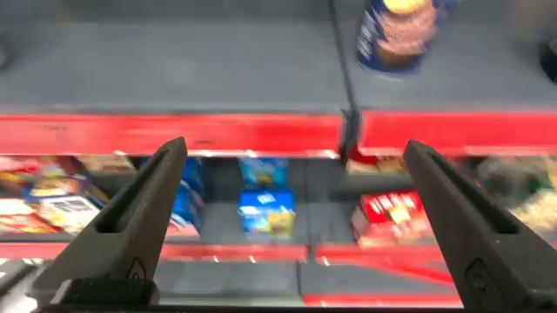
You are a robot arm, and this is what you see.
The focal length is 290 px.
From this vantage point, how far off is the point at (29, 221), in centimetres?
59.2 centimetres.
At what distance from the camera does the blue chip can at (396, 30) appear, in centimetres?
24.8 centimetres.
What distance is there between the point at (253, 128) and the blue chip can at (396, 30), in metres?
0.154 metres.
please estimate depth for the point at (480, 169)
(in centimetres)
64.8 centimetres.
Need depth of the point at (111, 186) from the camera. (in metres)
0.680 metres.
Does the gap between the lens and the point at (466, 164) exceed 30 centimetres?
Yes.
